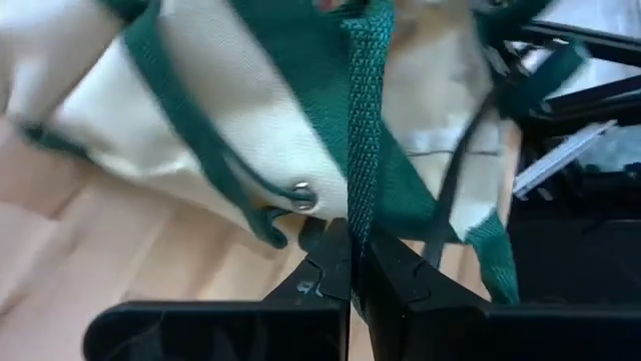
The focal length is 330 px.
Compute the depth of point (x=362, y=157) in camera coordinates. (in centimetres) That's 8.3 centimetres.
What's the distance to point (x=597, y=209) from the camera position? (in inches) Looks like 24.7 inches.
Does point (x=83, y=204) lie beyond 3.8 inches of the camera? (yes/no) yes
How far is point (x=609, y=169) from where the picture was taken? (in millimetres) Depth: 620 millimetres.
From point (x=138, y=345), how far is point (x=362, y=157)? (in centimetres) Just about 6.2 centimetres.
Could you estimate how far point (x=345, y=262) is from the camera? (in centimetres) It's 7.5 centimetres away.
